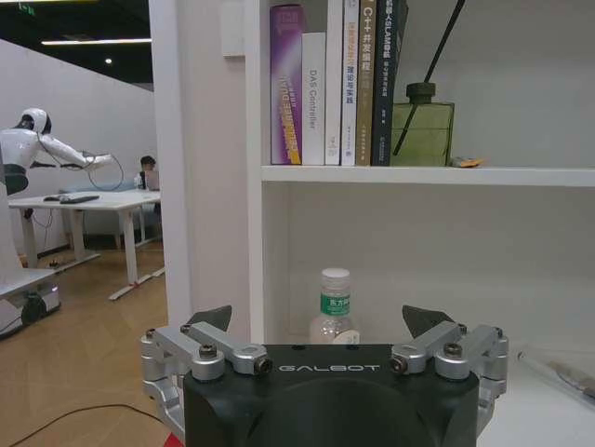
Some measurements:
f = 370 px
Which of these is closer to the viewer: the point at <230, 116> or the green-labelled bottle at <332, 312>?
The green-labelled bottle at <332, 312>

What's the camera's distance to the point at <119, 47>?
Around 572 cm

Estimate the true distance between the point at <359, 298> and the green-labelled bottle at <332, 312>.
Around 24 cm

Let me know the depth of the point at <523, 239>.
Around 66 cm

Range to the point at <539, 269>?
Around 67 cm

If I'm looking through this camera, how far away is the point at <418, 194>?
Around 67 cm

